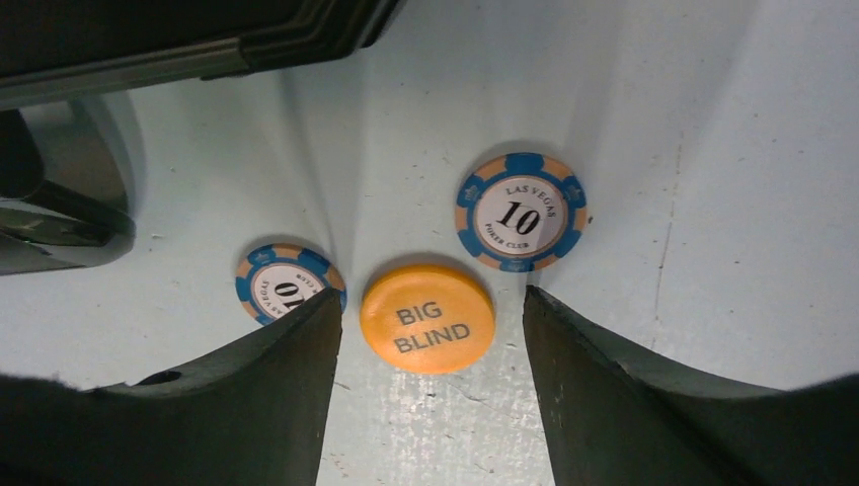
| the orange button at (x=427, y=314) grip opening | 4.7 centimeters. |
